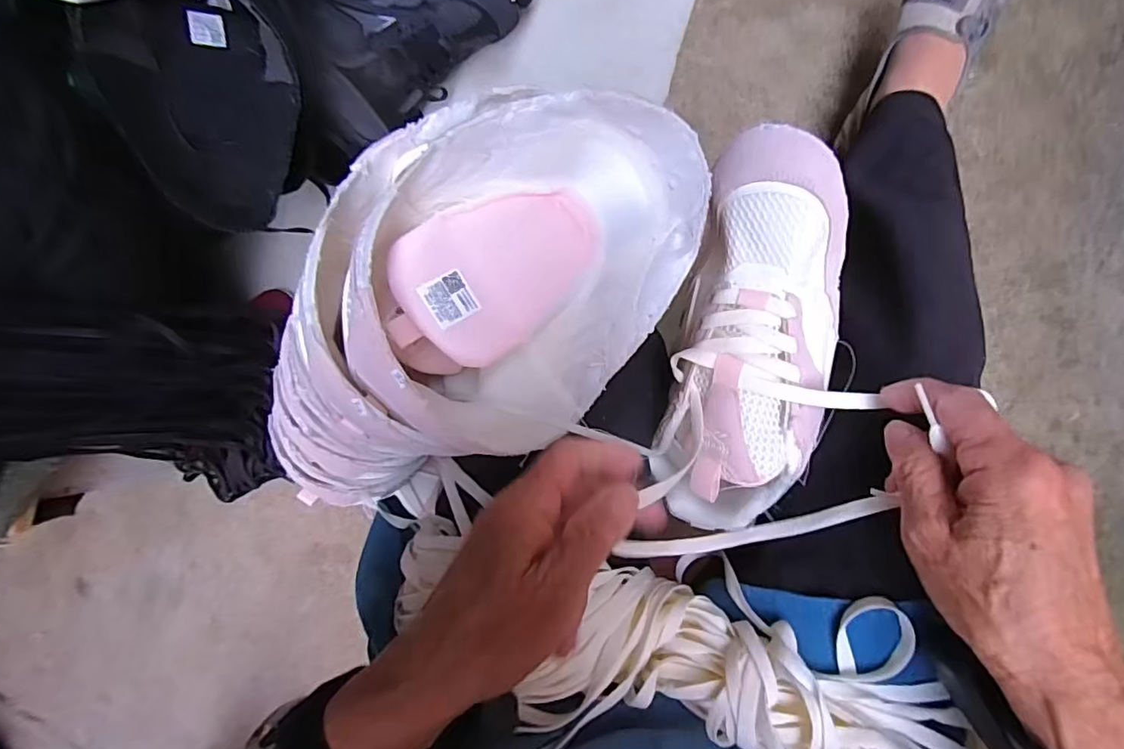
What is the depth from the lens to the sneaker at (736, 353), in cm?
29.0
